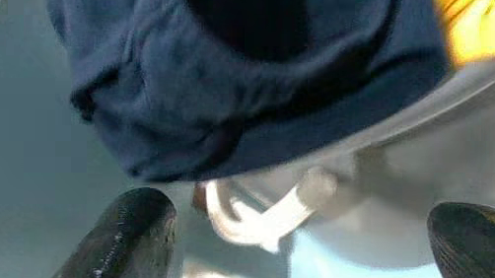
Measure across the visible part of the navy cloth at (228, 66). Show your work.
Actual size ≈ 15.2 cm
Opposite edges: (71, 66), (448, 66)
Size in the image = 448 - 71 = 377 px
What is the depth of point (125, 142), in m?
0.186
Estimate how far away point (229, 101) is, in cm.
14.3
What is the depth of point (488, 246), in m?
0.076
